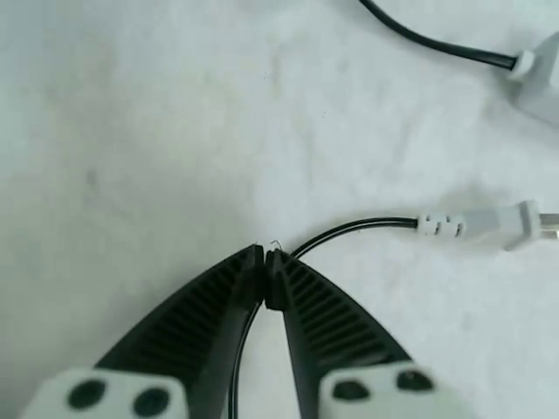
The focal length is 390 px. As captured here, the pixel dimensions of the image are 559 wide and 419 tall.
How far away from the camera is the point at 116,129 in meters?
0.153

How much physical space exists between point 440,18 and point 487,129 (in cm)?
5.2

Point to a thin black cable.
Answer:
[349,229]

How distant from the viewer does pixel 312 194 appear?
0.510 ft

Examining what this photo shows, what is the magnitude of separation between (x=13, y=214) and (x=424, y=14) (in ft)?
0.602

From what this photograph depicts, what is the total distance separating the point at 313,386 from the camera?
0.264 feet

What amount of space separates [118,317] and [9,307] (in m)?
0.039

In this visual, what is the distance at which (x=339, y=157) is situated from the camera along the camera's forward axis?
0.519 ft

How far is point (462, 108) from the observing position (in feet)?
0.540

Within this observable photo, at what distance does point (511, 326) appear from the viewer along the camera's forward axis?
0.510 feet

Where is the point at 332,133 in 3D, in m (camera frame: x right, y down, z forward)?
(0.018, -0.031, 0.159)

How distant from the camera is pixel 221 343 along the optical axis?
0.312ft

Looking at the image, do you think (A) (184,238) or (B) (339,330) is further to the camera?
(A) (184,238)

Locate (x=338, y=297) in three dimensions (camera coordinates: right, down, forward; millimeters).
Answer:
(13, 23, 106)

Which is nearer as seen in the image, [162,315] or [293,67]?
[162,315]

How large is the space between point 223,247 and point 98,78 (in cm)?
8.2

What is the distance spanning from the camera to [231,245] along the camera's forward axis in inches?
5.94

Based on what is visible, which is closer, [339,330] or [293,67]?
[339,330]
